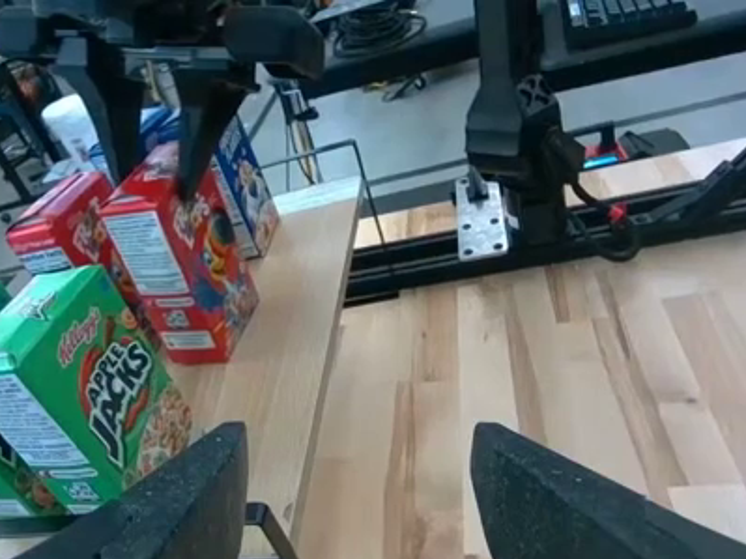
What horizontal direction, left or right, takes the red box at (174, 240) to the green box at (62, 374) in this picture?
left
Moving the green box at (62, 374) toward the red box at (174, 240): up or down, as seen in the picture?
up
